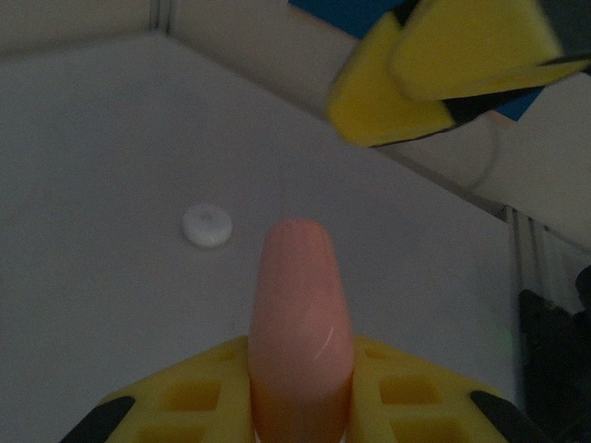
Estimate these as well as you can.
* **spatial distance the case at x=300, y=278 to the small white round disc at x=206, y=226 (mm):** 285
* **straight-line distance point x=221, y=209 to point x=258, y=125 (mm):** 222
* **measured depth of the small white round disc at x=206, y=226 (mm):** 350
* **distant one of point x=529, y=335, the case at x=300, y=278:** point x=529, y=335
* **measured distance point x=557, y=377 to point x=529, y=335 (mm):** 52
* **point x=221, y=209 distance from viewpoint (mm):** 371
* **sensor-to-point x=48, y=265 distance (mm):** 291
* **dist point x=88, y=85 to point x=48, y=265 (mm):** 299
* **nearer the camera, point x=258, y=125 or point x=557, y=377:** point x=557, y=377
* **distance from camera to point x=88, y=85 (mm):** 481
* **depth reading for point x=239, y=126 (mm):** 530
